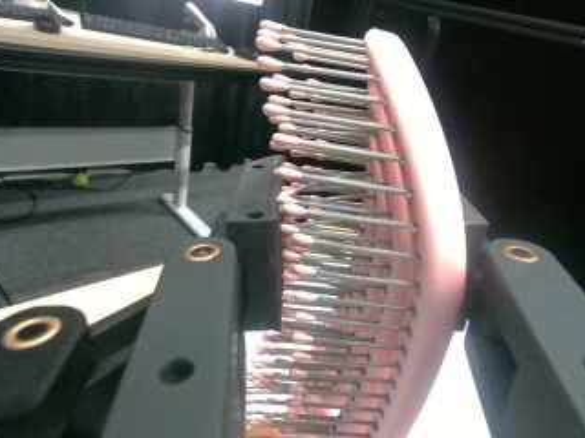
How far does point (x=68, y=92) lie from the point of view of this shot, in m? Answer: 1.54
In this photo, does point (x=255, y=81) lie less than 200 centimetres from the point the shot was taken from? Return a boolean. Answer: true
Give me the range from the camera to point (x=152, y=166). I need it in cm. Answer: 214
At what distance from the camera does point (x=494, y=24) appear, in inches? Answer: 39
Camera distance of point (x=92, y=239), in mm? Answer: 1574
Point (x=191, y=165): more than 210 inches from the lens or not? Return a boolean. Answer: false
